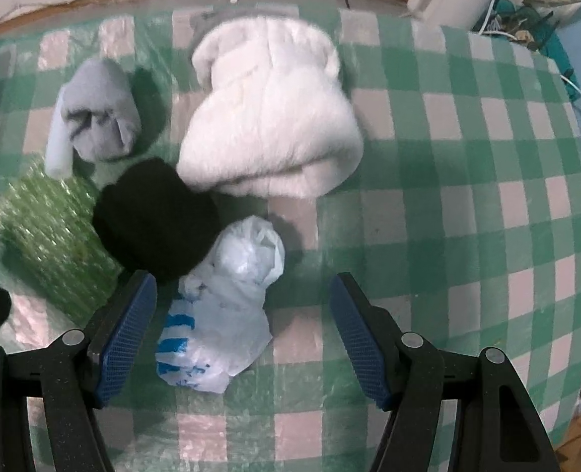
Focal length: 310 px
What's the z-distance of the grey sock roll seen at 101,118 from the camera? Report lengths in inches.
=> It's 5.7in away.
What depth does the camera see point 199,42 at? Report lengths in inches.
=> About 5.0in.
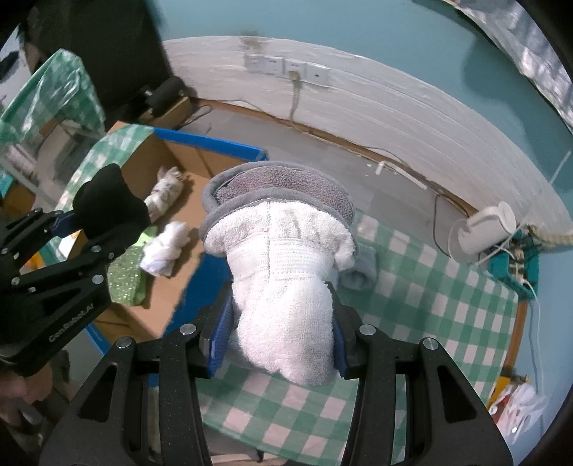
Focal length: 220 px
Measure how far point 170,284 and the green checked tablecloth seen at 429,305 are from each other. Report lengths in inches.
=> approx 16.4in
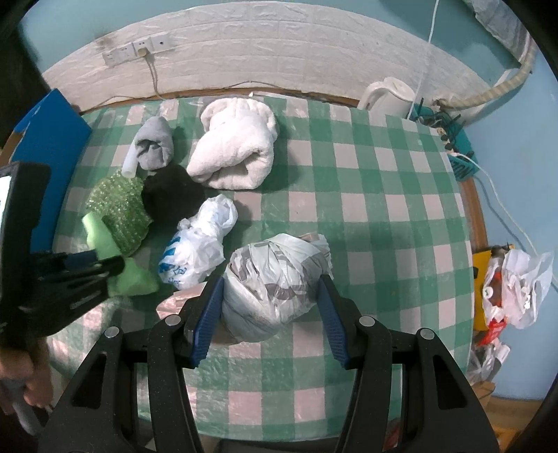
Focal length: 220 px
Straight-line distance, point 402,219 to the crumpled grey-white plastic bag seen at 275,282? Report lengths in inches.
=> About 7.8in.
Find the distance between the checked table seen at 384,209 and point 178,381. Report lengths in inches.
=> Approximately 9.9in.
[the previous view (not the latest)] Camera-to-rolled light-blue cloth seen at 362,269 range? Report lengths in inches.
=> I'd say 10.5in.
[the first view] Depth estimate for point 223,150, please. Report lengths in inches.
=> 5.0in, roughly.
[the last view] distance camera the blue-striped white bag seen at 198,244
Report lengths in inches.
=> Its depth is about 6.6in.
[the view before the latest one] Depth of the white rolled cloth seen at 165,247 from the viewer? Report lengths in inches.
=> About 11.2in.
